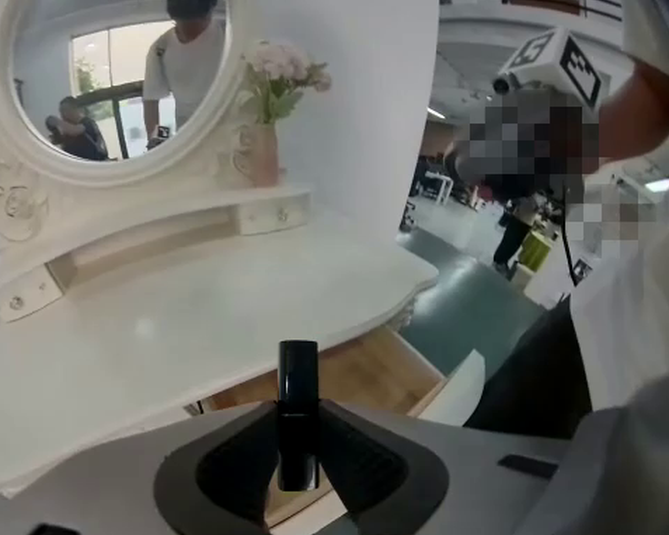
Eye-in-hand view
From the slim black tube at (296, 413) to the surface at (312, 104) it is 0.649 m.
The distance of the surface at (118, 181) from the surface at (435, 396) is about 0.649 m.
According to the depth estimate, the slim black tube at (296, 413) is 0.091 m from the camera.
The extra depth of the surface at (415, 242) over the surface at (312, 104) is 2.502 m.
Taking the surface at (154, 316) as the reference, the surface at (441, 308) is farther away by 1.715 m.
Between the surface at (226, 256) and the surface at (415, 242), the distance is 2.990 m.
